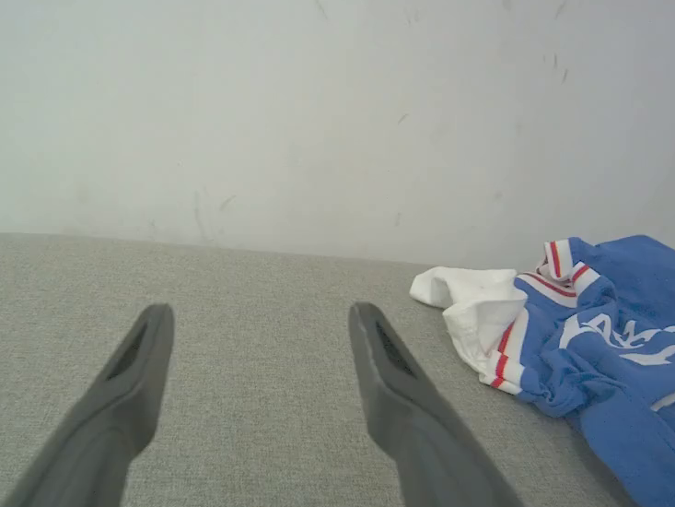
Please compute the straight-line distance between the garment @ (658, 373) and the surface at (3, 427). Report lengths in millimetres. 348mm
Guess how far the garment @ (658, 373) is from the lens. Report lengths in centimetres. 26.6cm
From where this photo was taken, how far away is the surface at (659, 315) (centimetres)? 39.3cm
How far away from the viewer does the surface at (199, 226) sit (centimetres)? 58.1cm
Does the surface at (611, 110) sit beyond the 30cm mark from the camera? yes
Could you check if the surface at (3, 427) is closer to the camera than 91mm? no
